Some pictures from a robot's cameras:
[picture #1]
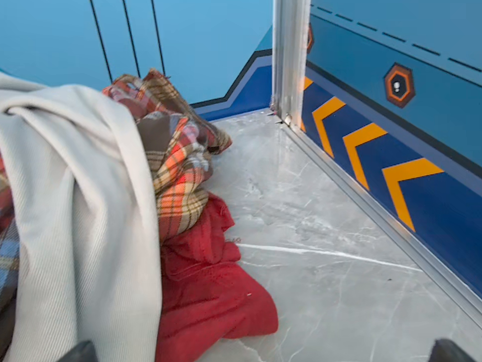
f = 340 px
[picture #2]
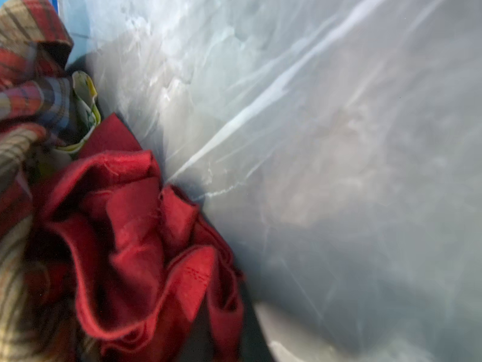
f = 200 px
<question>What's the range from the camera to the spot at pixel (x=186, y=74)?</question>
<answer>I'd estimate 0.093 metres.</answer>
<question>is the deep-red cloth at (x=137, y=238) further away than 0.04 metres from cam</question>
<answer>Yes</answer>
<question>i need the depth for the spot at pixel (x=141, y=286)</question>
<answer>0.086 metres or so.</answer>
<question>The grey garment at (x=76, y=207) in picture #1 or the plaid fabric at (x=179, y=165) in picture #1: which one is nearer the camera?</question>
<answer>The grey garment is the nearer one.</answer>
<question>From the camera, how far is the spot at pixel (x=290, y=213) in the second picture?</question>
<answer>Depth: 0.076 metres.</answer>
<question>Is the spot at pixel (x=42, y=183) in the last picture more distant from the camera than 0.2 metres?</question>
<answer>No</answer>
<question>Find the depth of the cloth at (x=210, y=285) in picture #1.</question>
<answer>I'd say 0.278 metres.</answer>
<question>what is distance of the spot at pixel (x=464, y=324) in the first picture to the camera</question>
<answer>0.264 metres, roughly.</answer>
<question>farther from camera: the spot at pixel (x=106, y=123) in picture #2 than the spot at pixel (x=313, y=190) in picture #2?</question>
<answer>Yes</answer>
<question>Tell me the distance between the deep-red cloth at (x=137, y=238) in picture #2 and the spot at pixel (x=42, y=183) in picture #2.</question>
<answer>roughly 0.059 metres</answer>
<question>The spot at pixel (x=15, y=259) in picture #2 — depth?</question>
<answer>It's about 0.070 metres away.</answer>
